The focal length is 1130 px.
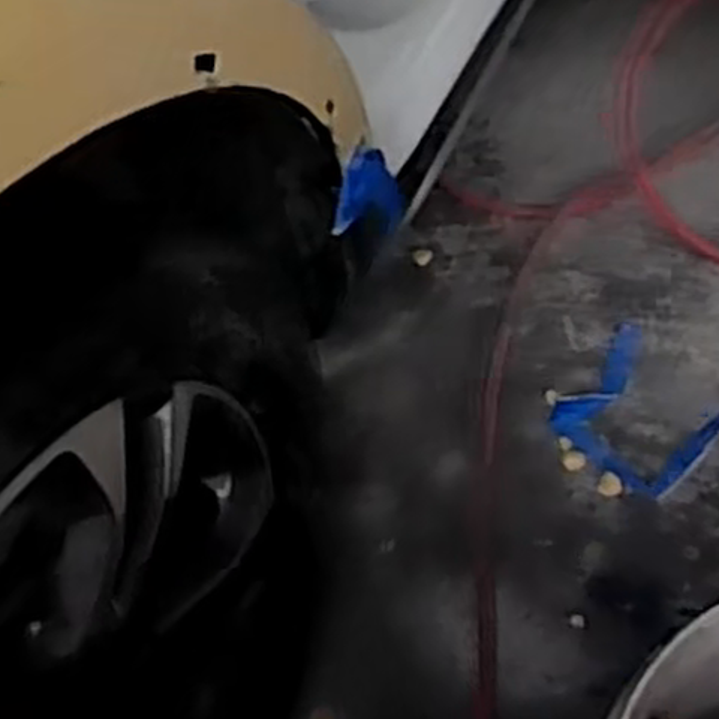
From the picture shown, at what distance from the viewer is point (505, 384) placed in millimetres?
1160

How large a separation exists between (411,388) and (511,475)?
0.151 m

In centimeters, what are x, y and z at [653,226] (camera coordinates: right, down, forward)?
(32.6, -14.7, 121.6)

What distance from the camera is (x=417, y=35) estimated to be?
996 millimetres

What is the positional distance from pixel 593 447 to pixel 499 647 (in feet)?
0.753

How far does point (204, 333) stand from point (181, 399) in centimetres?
4.4

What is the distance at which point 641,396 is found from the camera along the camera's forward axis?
3.728ft

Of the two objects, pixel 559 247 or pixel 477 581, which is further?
pixel 559 247

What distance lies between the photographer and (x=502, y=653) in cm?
100.4

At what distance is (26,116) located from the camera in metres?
0.425

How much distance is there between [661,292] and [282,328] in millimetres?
579

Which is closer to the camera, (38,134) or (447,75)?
(38,134)

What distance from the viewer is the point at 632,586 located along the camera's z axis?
102.8 centimetres

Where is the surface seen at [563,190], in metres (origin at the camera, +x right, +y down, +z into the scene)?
(0.240, -0.197, 1.300)

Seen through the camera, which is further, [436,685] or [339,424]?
[339,424]

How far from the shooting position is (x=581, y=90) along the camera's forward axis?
1288mm

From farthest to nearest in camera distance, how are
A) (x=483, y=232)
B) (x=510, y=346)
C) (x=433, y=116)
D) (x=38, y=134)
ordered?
(x=483, y=232) > (x=510, y=346) > (x=433, y=116) > (x=38, y=134)

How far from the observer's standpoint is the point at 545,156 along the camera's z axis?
1325mm

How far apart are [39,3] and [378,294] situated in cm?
85.6

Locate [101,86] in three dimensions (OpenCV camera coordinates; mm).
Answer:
(-98, -106, 463)

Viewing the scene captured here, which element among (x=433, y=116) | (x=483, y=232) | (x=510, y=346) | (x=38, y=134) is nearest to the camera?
(x=38, y=134)

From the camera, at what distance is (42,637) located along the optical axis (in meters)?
0.662

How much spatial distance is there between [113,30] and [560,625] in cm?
72.0
